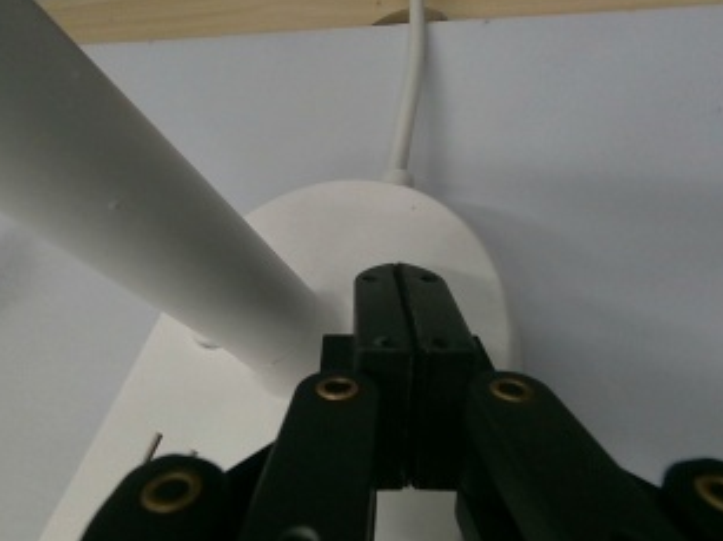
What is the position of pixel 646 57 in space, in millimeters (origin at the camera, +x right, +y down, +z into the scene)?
(91, -68, 166)

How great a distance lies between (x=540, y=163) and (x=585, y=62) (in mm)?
43

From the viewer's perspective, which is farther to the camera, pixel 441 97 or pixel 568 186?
pixel 441 97

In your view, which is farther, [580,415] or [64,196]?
[580,415]

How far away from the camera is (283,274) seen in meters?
0.101

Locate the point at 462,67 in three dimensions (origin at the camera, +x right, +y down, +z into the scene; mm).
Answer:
(38, -76, 192)

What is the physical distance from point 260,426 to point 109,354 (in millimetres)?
103

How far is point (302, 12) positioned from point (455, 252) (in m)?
0.199

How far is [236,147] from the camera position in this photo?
0.218 metres

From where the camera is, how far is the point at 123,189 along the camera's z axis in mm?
65

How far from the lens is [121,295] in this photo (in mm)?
200

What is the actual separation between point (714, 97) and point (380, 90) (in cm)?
11.1

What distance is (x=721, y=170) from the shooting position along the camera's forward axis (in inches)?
5.52

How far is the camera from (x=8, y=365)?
206mm

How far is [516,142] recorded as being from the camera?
16.8 cm

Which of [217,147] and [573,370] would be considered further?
[217,147]

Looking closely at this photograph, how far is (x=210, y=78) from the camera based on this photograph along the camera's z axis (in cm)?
24.9

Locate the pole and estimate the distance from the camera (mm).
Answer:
(81, 186), 61 mm
